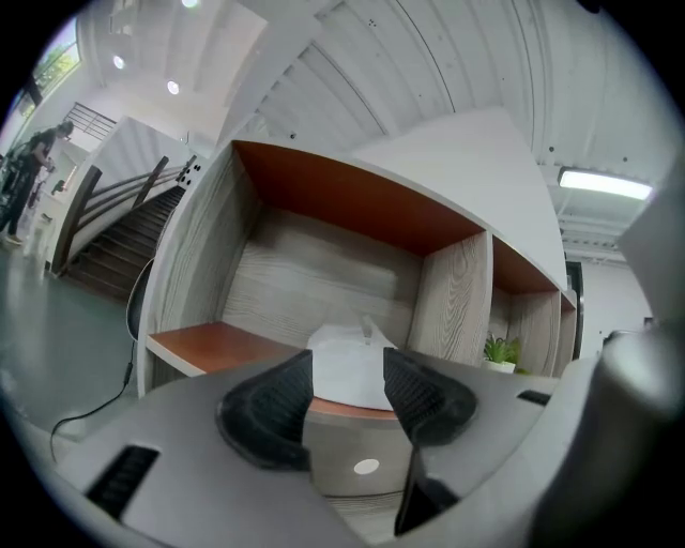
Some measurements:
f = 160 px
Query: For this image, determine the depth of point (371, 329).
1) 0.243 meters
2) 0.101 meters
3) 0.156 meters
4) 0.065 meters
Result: 1
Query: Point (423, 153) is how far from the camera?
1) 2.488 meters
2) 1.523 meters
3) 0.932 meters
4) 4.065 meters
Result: 3
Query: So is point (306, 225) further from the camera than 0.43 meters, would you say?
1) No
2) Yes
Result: 1
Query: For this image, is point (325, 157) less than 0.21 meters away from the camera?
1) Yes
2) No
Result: 1
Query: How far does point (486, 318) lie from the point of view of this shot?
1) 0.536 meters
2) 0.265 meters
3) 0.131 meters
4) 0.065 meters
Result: 3
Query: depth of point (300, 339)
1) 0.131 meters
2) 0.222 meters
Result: 2
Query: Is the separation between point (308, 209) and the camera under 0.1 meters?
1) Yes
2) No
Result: 2
